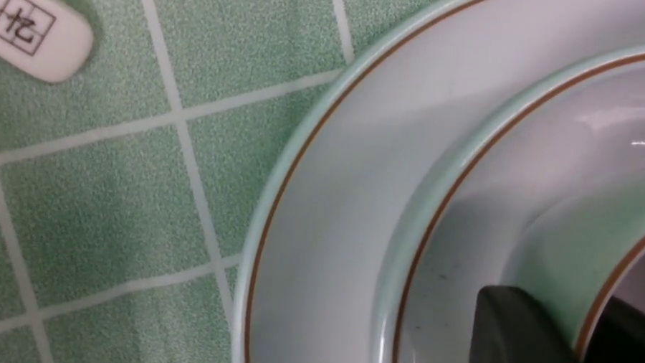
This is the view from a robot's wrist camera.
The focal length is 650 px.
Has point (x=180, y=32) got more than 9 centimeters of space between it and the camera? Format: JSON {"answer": true}
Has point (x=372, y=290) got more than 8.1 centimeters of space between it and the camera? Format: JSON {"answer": true}
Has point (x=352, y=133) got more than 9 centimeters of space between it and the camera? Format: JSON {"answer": true}
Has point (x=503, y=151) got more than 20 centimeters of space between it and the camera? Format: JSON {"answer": false}
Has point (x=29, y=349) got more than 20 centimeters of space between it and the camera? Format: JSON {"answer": false}
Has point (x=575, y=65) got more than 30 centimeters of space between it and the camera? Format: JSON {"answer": false}
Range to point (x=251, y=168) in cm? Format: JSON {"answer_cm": 16.5}
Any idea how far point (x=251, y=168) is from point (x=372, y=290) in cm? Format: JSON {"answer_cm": 4.3}
